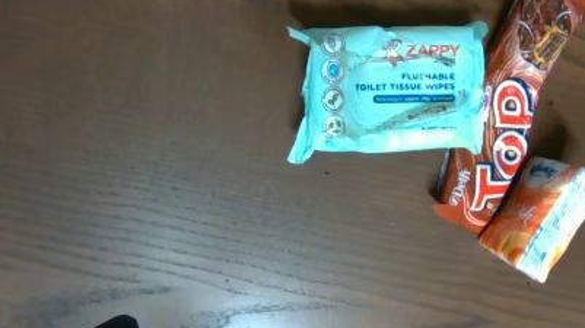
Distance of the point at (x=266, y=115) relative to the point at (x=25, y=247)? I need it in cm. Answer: 16.1 cm.
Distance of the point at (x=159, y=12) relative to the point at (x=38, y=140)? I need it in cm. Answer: 10.1 cm.
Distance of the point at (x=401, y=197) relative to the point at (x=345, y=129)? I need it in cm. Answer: 7.3 cm.
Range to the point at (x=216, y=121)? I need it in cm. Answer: 29.8 cm.
